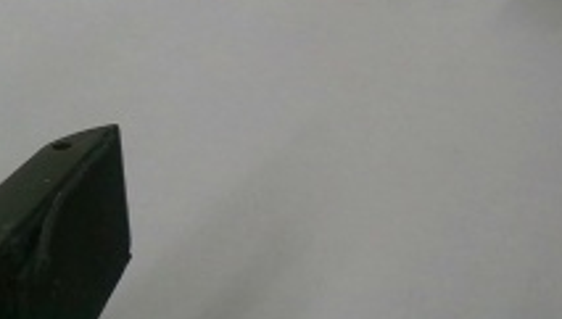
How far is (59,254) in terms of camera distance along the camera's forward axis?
7.6 centimetres

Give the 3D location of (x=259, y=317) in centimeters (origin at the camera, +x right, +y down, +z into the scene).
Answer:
(-0.6, 4.5, 16.3)

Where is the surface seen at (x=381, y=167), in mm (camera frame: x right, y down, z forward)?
(35, 3, 200)

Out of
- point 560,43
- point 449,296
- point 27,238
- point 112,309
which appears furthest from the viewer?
point 560,43

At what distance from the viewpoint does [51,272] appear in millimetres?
74

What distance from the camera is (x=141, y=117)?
18.9 cm

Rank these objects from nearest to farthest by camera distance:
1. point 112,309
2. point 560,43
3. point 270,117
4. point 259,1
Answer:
point 112,309 < point 270,117 < point 259,1 < point 560,43

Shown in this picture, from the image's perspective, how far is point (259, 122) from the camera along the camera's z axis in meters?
0.199

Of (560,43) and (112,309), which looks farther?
(560,43)

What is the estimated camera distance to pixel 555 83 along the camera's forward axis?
24.5 centimetres

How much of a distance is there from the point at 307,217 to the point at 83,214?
107 millimetres

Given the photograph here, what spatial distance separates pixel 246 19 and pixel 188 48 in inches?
1.13

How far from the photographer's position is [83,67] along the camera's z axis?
195mm

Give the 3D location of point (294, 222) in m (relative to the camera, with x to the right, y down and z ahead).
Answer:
(0.004, 0.020, 0.182)

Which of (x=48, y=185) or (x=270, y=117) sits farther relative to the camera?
(x=270, y=117)

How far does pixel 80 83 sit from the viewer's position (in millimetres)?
191

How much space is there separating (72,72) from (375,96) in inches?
4.29

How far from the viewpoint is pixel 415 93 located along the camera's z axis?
0.732ft

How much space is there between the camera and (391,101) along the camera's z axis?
0.715 ft

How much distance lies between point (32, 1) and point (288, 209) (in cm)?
11.9

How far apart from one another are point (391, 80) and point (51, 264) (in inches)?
6.80

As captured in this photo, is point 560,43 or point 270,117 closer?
point 270,117

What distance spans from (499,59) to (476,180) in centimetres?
6.8
